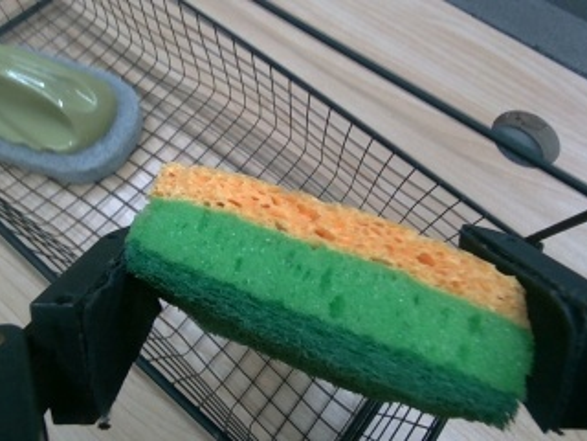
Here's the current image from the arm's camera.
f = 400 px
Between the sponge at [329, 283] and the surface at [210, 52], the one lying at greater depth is the surface at [210, 52].
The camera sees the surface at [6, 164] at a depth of 248 mm.
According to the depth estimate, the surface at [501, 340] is 64 mm from the camera.
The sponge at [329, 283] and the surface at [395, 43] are 311 mm apart.
